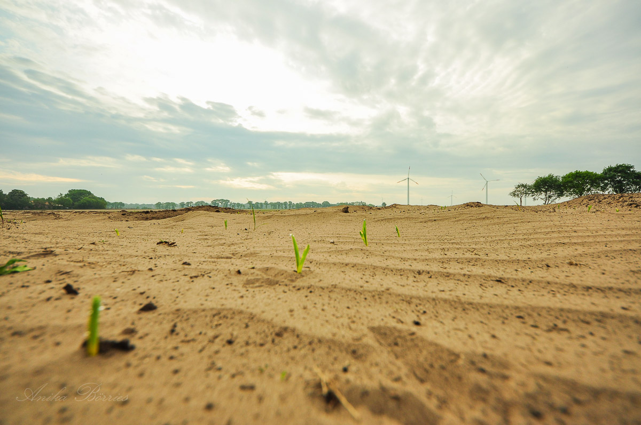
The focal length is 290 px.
> What is the longest dimension of the grass sprout at x=93, y=328 in cm? Round it.
~4 centimetres.
> Depth estimate for the grass sprout at x=93, y=328, please. Measure in cm. Round it.
~19 centimetres.
